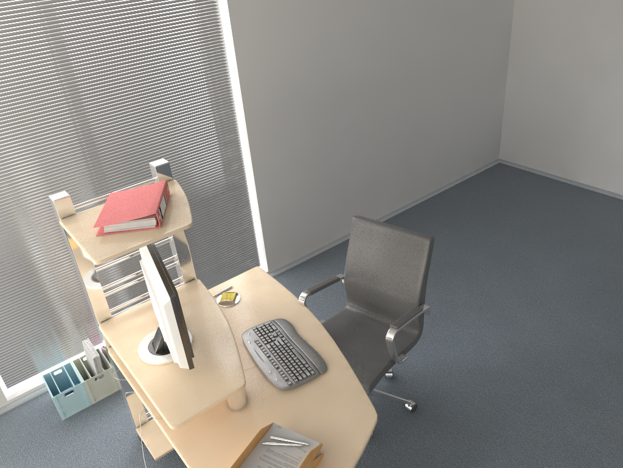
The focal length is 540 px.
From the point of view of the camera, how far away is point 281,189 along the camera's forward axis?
13.7ft

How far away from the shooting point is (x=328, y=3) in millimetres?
3841

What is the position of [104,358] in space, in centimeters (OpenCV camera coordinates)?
(-132, 79, 346)

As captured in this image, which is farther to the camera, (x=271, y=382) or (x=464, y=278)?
(x=464, y=278)

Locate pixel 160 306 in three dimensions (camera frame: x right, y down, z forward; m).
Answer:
(-0.60, 0.29, 2.13)

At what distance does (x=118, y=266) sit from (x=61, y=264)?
0.37 meters

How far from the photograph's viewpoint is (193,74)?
347cm

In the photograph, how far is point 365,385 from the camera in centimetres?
262

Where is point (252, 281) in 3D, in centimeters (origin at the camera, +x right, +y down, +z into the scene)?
(-34, 27, 311)

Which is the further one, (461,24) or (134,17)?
(461,24)

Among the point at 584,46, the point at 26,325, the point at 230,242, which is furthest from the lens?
the point at 584,46

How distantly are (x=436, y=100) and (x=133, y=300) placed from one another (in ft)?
11.1

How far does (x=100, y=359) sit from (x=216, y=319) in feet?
4.72

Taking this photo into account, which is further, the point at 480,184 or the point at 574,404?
the point at 480,184

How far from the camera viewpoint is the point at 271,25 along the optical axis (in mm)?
3617

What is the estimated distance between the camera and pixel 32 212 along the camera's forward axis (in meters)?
3.16

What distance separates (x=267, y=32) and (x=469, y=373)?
256 centimetres

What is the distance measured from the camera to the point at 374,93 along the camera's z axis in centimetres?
443

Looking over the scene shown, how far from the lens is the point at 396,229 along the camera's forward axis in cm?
286

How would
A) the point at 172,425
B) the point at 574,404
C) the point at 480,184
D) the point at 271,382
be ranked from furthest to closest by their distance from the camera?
the point at 480,184, the point at 574,404, the point at 271,382, the point at 172,425

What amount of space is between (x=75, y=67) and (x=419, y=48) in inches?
110

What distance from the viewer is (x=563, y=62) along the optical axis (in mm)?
4998

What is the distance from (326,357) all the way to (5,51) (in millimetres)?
2260
